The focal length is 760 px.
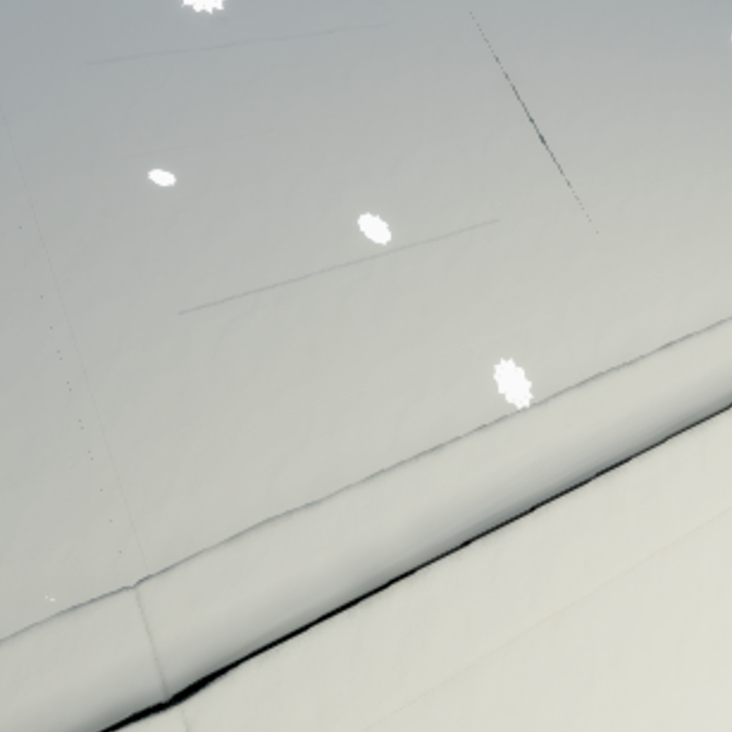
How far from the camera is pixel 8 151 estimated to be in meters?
3.28

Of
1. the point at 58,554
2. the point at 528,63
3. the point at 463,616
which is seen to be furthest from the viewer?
the point at 528,63

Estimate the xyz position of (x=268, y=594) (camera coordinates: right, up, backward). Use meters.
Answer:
(-0.39, -0.85, -3.13)

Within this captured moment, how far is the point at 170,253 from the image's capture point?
3.43 m

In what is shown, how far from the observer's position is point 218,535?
319 cm

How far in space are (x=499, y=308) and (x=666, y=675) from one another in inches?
67.8

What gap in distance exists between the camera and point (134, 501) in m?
3.10

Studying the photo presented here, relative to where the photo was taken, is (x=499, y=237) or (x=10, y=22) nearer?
(x=10, y=22)

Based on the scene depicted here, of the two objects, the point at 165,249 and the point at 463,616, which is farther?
the point at 165,249

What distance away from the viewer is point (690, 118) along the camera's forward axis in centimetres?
509

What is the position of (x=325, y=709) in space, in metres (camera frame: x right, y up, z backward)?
(-0.16, -1.15, -2.88)

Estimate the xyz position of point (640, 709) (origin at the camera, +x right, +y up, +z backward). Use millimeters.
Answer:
(1062, -1304, -3377)

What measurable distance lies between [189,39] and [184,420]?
2059mm

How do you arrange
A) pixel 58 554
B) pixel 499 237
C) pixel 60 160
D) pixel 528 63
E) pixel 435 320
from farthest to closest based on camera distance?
pixel 528 63, pixel 499 237, pixel 435 320, pixel 60 160, pixel 58 554

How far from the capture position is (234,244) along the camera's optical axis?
3.56 meters

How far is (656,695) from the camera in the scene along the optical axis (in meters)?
3.42

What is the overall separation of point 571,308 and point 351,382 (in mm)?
1377

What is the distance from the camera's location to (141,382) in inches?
127

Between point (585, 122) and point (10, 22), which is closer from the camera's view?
point (10, 22)

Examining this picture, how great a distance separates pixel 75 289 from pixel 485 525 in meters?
2.07

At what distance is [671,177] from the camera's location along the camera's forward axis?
483 centimetres

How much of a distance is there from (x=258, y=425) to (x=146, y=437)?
0.48 meters

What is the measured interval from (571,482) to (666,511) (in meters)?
0.41
